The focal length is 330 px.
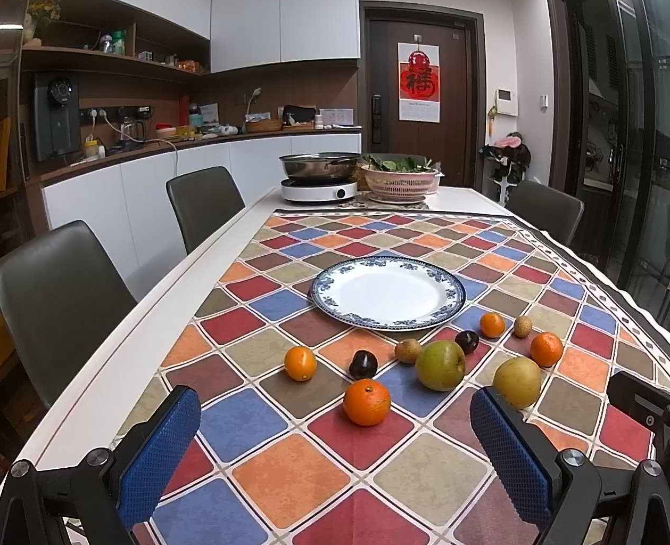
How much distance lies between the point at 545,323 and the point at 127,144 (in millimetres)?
1793

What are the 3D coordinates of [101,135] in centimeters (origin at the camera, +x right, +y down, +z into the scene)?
(-113.8, -70.0, 120.8)

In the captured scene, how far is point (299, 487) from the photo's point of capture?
0.653 feet

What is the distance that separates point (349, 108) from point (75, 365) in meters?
2.21

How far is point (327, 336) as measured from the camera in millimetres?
373

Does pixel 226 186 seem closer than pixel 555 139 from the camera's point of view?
Yes

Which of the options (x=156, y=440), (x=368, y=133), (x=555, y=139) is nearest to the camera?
(x=156, y=440)

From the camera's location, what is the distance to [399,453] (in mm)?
225

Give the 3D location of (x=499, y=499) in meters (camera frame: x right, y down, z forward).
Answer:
(0.121, 0.162, 0.173)

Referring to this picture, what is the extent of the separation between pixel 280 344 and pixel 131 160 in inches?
44.08

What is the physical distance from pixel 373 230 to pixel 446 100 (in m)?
2.12

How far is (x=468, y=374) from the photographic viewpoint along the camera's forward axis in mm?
304

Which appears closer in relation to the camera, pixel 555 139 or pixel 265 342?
pixel 265 342

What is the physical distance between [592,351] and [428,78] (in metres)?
2.51

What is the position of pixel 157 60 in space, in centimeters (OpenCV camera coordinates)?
(-111.2, -136.9, 153.3)

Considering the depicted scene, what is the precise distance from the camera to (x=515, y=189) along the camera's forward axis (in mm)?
1019

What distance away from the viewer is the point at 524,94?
1.88m

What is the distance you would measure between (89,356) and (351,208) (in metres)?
0.82

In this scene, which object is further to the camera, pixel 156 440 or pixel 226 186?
pixel 226 186

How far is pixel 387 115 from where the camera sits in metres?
2.33

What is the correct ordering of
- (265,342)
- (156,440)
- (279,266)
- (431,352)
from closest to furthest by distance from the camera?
(156,440) < (431,352) < (265,342) < (279,266)

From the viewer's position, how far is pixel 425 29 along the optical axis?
2.00 metres

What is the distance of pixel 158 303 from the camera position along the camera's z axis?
1.495ft
